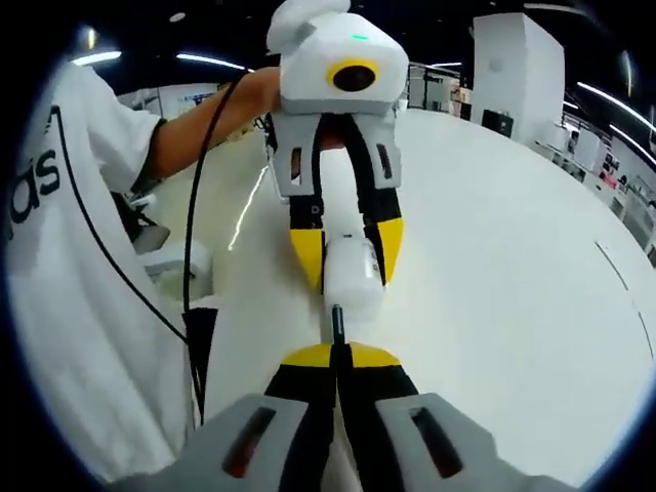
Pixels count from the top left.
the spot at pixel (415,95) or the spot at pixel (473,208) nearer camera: the spot at pixel (473,208)
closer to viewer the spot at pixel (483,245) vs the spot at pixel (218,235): the spot at pixel (483,245)
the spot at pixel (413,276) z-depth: 7.0 inches
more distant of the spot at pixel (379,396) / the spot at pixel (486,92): the spot at pixel (486,92)
